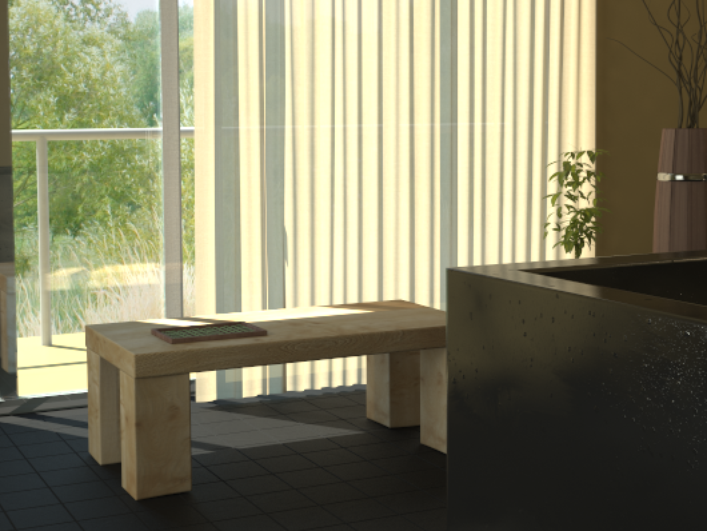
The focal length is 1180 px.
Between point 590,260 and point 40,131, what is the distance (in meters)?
2.41

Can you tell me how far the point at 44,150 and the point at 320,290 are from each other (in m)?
1.13

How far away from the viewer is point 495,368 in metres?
2.07

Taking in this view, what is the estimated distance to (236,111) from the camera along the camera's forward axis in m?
4.18

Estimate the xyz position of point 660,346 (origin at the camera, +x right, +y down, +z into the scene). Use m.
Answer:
(0.43, 0.11, 1.70)

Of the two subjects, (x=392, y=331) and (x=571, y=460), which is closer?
(x=571, y=460)

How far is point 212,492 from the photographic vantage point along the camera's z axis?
329cm

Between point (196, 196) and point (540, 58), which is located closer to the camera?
point (196, 196)

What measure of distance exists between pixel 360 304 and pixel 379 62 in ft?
3.26

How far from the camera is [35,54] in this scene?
4.03 meters

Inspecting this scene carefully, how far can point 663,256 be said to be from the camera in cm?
235

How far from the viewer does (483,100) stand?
466 cm

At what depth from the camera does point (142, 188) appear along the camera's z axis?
427 cm

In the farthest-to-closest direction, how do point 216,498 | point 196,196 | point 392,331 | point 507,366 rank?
point 196,196
point 392,331
point 216,498
point 507,366

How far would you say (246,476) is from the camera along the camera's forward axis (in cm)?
343

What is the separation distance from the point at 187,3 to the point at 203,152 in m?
0.60

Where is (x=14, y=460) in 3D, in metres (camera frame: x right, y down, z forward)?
(-1.03, 0.59, 3.57)

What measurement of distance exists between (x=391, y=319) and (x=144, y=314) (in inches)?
42.4

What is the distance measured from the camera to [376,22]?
4421 millimetres

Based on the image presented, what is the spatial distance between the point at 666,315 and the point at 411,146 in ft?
9.50

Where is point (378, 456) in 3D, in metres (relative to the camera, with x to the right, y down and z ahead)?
(0.07, 0.58, 3.65)

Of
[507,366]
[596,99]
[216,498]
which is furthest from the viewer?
[596,99]
